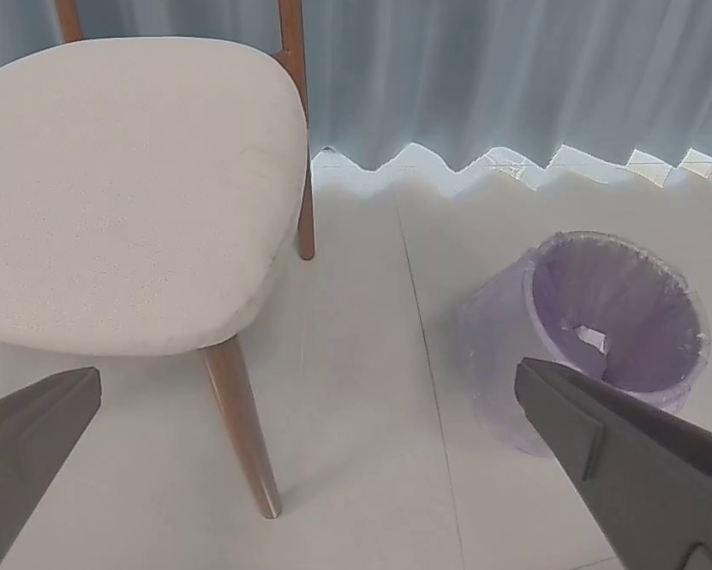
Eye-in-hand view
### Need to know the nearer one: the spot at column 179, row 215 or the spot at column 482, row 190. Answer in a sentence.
Between the spot at column 179, row 215 and the spot at column 482, row 190, the lens is nearest to the spot at column 179, row 215.

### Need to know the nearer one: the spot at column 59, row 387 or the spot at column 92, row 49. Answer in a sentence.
Between the spot at column 59, row 387 and the spot at column 92, row 49, the lens is nearest to the spot at column 59, row 387.

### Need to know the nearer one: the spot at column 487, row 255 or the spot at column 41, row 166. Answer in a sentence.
Between the spot at column 487, row 255 and the spot at column 41, row 166, the lens is nearest to the spot at column 41, row 166.

